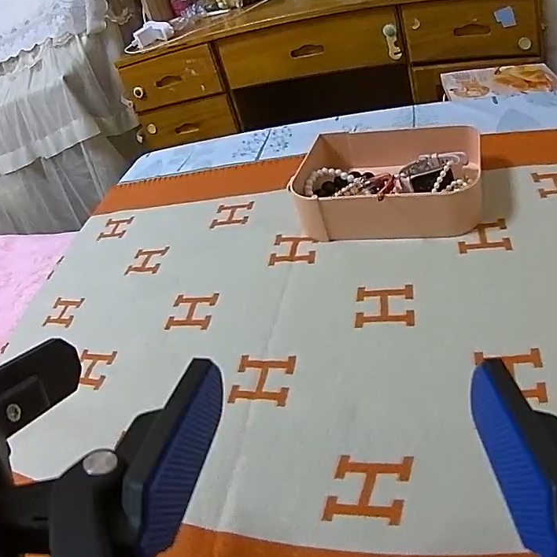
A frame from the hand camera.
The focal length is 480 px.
toward the wooden dresser at pixel (355, 45), the camera-relative depth direction for the pink jewelry box at pixel (403, 215): farther
The way the wooden dresser at pixel (355, 45) must go, vertically in the frame, to land at the pink jewelry box at pixel (403, 215) is down.
